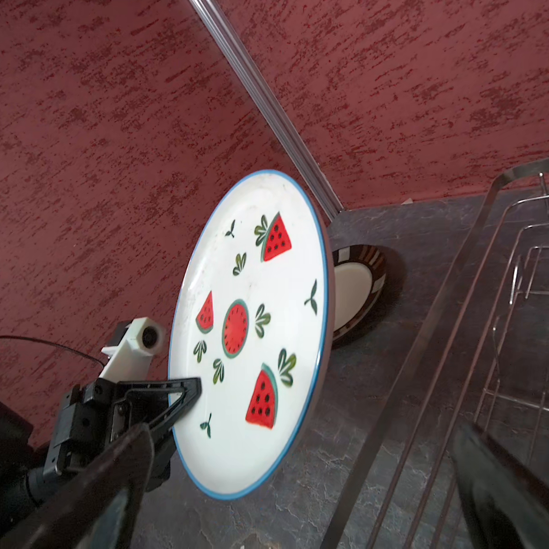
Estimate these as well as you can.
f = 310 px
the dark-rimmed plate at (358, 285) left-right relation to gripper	right
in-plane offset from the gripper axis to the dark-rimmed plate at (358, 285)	right: 10 cm, down: 17 cm
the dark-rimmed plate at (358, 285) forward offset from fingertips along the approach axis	38 cm
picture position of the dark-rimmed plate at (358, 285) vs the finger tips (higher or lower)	higher
